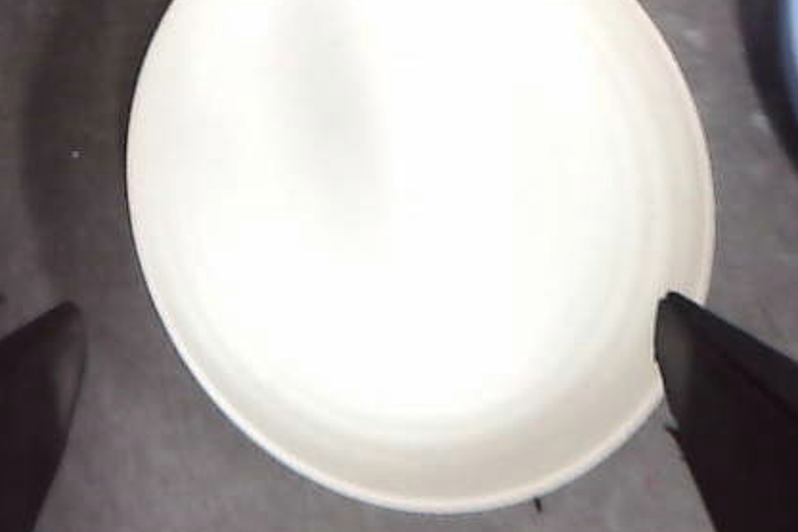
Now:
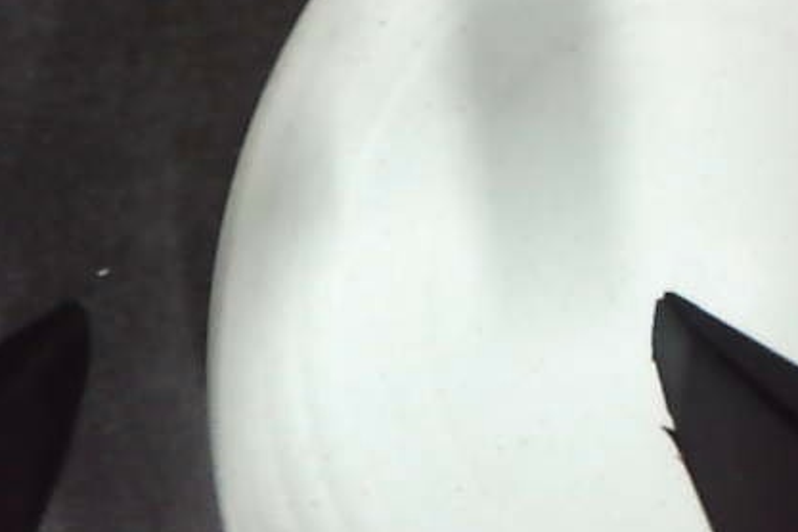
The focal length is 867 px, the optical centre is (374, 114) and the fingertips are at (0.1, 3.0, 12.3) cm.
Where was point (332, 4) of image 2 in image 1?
[187, 3]
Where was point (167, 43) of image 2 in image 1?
[110, 38]
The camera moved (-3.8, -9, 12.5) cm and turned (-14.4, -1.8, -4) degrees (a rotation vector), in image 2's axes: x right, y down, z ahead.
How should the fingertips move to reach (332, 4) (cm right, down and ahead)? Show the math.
Same point in image 1: (187, 3)
Lens distortion: small
With the camera's turn undone = (187, 3) rotated by (14.4, 1.8, 4) degrees = (220, -242)
Disparity in y = -242 − 4 = -246 px
Pixels from centre = -242 − 114 = -356 px
Depth = (focal length × move down − pixels from centre × move ahead) ÷ disparity = (867 × (-9) − (-356) × 12.5) ÷ (-246) = (-7803 − (-4450)) ÷ (-246) = -3353 ÷ (-246) = 13.6 cm
Right of the camera = (x − centre x) × depth ÷ focal length = (332 − 374) × 13.6 ÷ 867 = -0.7 cm
Down from the camera = (y − centre y) × depth ÷ focal length = (4 − 114) × 13.6 ÷ 867 = -1.7 cm
From the fingertips = (right, down, depth) − fingertips = (-0.7, -1.7, 13.6) − (0.1, 3.0, 12.3) = (-0.8, -4.7, 1.3) cm
Would the fingertips close on that exact spot? no
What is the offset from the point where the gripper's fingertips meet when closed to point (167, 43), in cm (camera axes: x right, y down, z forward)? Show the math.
Same point in image 1: (110, 38)
Lens distortion: small
With the camera's turn undone = (110, 38) rotated by (14.4, 1.8, 4) degrees = (139, -208)
Disparity in y = -208 − 43 = -251 px
Pixels from centre = -208 − 114 = -322 px
Depth = (focal length × move down − pixels from centre × move ahead) ÷ disparity = (867 × (-9) − (-322) × 12.5) ÷ (-251) = (-7803 − (-4025)) ÷ (-251) = -3778 ÷ (-251) = 15.1 cm
Right of the camera = (x − centre x) × depth ÷ focal length = (167 − 374) × 15.1 ÷ 867 = -3.6 cm
Down from the camera = (y − centre y) × depth ÷ focal length = (43 − 114) × 15.1 ÷ 867 = -1.2 cm
From the fingertips = (right, down, depth) − fingertips = (-3.6, -1.2, 15.1) − (0.1, 3.0, 12.3) = (-3.7, -4.2, 2.8) cm
Would the fingertips close on that exact spot? no
